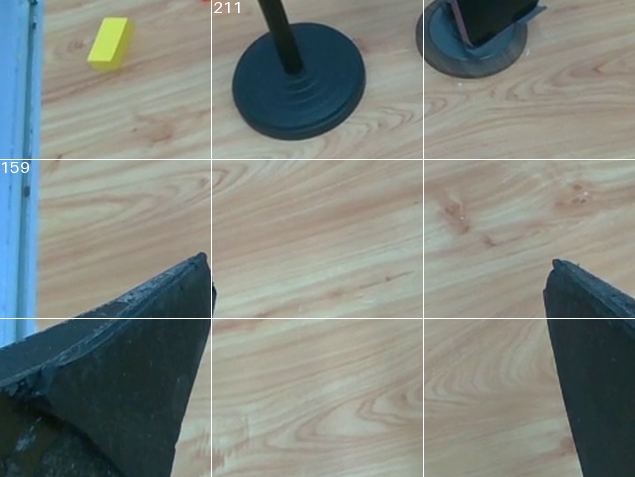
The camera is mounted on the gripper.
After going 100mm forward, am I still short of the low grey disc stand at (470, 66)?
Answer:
Yes.
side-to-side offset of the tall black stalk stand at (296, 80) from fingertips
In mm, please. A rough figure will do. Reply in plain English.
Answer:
Close to 71mm to the left.
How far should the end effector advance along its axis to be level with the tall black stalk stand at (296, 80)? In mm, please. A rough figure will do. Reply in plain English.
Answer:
About 291mm along the axis.
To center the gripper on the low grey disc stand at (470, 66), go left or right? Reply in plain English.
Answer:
The answer is right.
